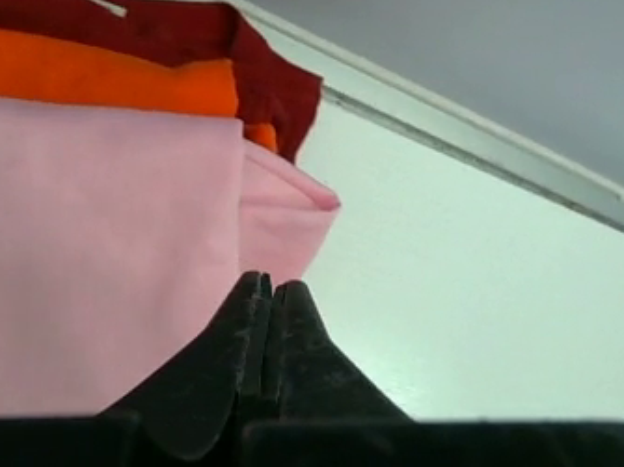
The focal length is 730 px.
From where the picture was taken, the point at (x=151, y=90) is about 33.5 cm away.
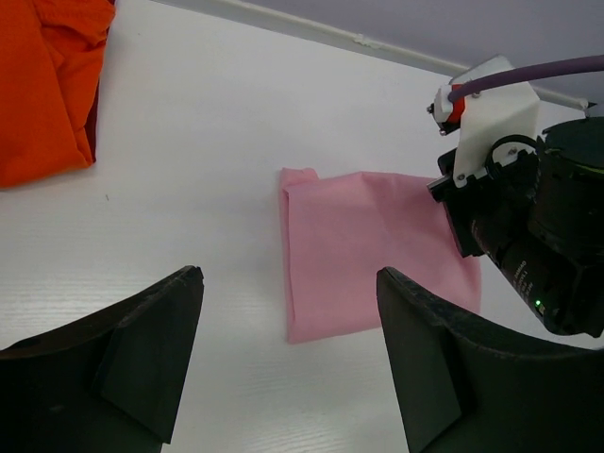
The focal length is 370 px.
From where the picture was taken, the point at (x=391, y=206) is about 44.2 cm away.
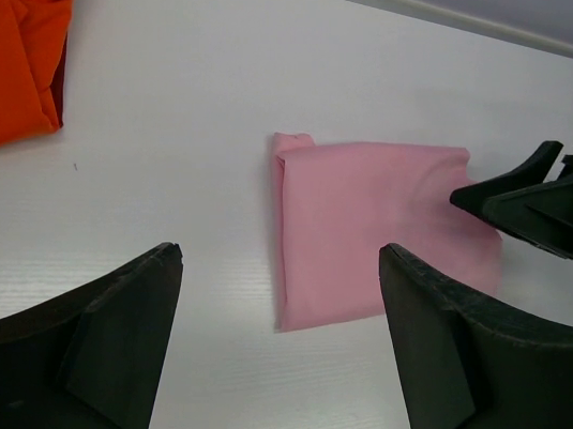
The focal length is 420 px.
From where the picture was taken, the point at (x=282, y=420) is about 36.6 cm away.
